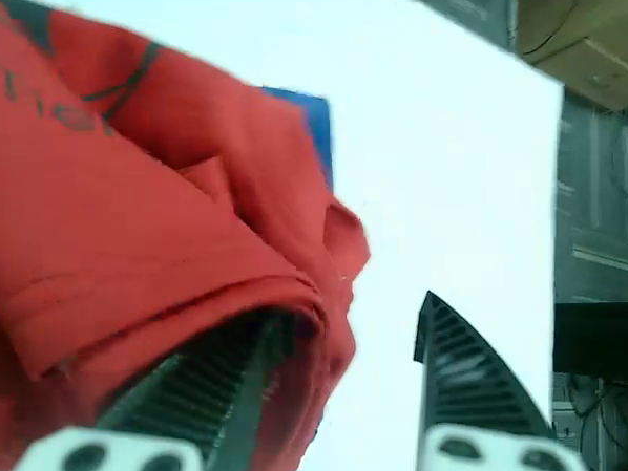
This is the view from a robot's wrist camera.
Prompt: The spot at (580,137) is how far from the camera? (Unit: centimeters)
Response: About 160.0 cm.

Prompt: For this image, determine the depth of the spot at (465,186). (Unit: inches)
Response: The spot at (465,186) sits about 12.4 in away.

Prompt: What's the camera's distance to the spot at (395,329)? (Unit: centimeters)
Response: I'd estimate 27.5 cm.

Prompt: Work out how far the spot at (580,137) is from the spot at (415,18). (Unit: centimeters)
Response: The distance is about 155.1 cm.

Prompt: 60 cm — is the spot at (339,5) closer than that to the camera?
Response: Yes

